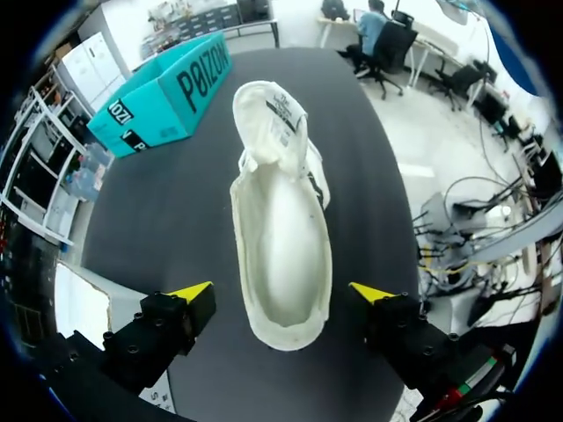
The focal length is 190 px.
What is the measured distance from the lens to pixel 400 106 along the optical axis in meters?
1.442

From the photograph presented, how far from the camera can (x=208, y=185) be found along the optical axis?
278 mm

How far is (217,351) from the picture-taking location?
7.22 inches

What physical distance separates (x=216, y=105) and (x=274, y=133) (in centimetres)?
34.8

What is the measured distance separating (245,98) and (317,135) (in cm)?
21.2

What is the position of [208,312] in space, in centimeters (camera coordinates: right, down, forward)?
(-4.6, 6.0, 9.9)

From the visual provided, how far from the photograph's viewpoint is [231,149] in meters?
0.305

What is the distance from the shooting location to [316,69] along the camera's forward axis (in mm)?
425

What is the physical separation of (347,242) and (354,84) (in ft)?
1.409

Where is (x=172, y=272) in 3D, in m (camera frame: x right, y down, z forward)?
(-0.160, 0.082, 0.227)

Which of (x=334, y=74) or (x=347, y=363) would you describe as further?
(x=334, y=74)

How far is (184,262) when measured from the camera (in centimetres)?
23.3

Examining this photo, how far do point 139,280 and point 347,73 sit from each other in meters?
0.713

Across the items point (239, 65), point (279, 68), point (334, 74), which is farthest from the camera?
point (239, 65)

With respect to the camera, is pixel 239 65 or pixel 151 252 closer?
pixel 151 252

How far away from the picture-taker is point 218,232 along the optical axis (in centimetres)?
24.6

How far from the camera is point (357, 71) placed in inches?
63.39

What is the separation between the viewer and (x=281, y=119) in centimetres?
12.6

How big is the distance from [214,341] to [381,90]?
8.035 ft

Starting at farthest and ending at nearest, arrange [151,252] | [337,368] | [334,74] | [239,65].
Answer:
1. [239,65]
2. [334,74]
3. [151,252]
4. [337,368]

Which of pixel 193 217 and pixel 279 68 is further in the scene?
pixel 279 68

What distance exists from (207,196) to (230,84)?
1.226ft

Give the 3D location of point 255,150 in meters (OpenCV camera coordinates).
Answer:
(-0.023, -0.054, 0.145)
